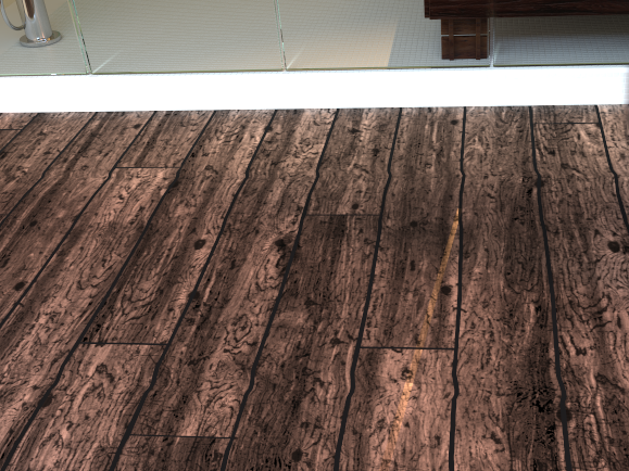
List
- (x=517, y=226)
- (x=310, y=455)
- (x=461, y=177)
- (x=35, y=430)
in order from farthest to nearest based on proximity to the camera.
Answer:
(x=461, y=177) → (x=517, y=226) → (x=35, y=430) → (x=310, y=455)

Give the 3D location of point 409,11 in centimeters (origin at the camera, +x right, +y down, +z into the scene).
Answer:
(30, -72, 305)

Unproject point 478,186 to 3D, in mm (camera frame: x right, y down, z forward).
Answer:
(462, -139, 2691)

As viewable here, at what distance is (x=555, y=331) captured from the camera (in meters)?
2.09

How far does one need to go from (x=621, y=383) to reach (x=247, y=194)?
1239 mm

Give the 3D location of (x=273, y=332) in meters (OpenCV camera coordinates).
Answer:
(-0.09, 0.22, 2.18)

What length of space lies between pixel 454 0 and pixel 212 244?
3.77 feet

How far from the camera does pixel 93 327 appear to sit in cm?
225

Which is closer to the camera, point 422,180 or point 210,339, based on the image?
point 210,339

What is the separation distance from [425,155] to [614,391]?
1.16 m

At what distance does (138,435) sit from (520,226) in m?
1.13

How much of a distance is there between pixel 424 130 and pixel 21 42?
141 cm

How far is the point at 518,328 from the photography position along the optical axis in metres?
2.11

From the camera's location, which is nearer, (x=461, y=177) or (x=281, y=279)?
(x=281, y=279)

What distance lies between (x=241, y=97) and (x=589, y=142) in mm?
1169

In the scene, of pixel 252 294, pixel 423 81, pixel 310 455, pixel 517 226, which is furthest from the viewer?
pixel 423 81

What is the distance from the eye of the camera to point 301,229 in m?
2.56

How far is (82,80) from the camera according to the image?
11.0ft

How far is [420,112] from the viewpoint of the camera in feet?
10.4

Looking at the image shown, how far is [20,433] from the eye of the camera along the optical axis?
1.96 metres

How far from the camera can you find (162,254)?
2510 millimetres

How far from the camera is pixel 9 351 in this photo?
2203mm

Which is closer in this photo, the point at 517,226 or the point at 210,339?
the point at 210,339
